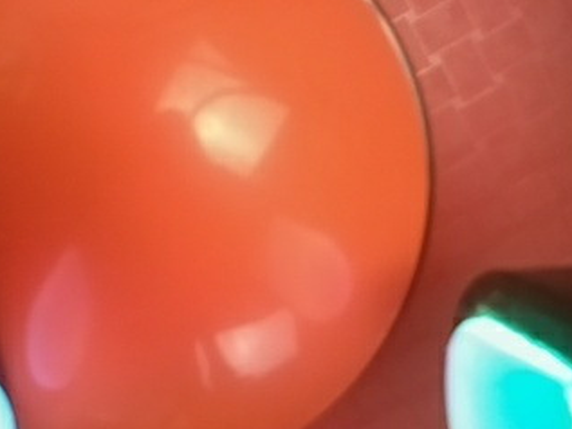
Question: Depth estimate for the surface at 121,96, please.
Answer: about 6.2 cm

Question: I'd like the distance from the camera to the surface at 248,368.
Answer: about 6.8 cm

Question: I want to know how far the surface at 538,195 is from the camera.
Answer: about 10.4 cm

Question: Camera distance of the surface at 567,0?
Answer: about 10.0 cm

Question: Now find how far the surface at 248,368 is from the surface at 26,67.
Answer: about 4.1 cm

Question: Say the depth of the surface at 177,69.
Answer: about 6.3 cm

Question: From the surface at 341,193, how far is the surface at 177,69?
Answer: about 2.3 cm

Question: How far does the surface at 121,96 sit from the surface at 567,0?
Answer: about 7.9 cm

